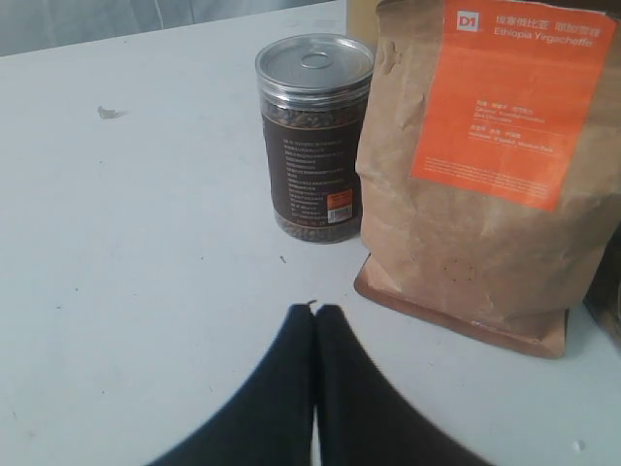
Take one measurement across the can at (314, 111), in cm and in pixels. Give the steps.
Physical size ≈ 13.5 cm
Opposite edges: (314, 34), (314, 242)
Size in the image = 242 − 34 = 208 px
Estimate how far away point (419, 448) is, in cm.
6.3
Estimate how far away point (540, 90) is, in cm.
19.8
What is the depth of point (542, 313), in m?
0.246
